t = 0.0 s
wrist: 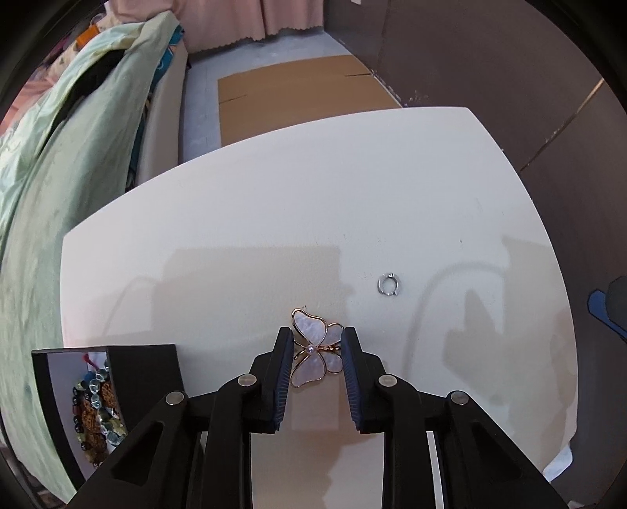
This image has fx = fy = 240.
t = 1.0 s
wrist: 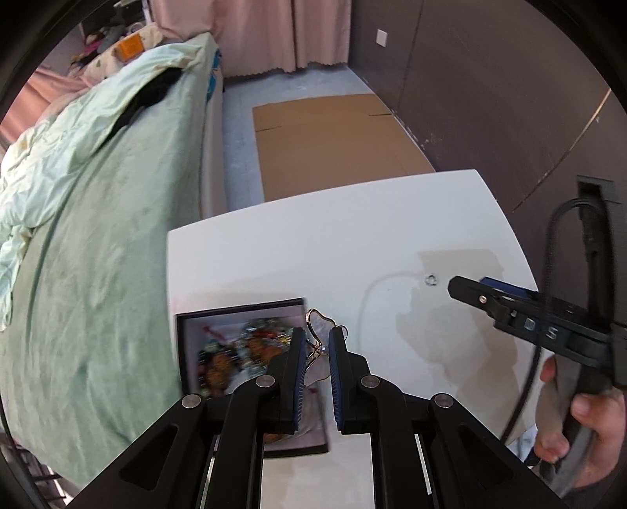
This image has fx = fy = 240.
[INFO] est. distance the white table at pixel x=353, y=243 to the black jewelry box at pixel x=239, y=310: 133 millimeters
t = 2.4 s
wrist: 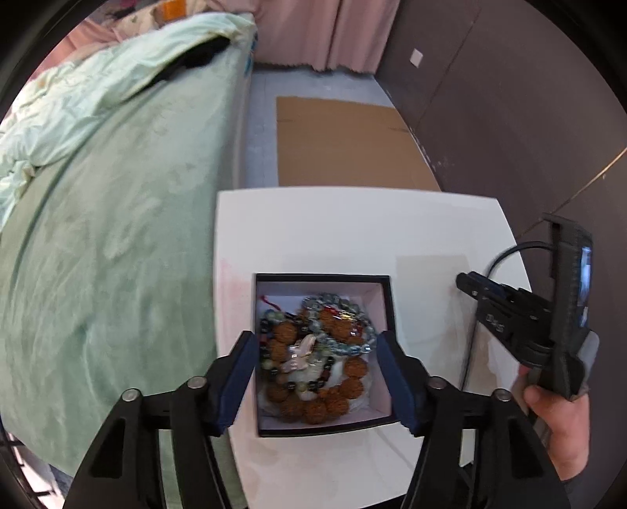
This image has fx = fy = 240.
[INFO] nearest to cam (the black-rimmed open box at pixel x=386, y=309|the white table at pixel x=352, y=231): The black-rimmed open box
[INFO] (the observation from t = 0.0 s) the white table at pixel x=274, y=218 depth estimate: 141 millimeters
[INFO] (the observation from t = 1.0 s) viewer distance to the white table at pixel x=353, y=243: 245 millimeters
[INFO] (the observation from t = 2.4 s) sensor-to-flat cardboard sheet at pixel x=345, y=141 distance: 922 millimeters
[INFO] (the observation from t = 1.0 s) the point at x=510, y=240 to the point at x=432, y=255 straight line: 136 millimeters
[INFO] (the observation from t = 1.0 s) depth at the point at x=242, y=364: 173 millimeters
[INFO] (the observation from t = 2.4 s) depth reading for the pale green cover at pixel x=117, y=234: 214 millimeters
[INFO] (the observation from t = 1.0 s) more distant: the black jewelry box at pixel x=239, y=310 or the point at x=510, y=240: The point at x=510, y=240
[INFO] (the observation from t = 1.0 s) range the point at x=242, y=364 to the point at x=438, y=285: 202 millimeters
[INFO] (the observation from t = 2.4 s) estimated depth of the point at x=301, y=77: 1100 millimeters
